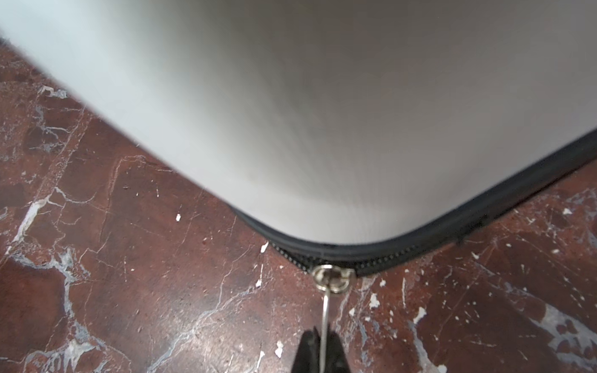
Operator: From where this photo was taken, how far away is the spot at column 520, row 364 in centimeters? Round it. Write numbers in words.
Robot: sixteen centimetres
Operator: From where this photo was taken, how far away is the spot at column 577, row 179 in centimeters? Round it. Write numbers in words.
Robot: seventeen centimetres
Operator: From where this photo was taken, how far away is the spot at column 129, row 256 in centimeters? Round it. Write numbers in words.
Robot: twenty-three centimetres
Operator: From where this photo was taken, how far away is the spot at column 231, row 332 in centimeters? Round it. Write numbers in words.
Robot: twenty centimetres
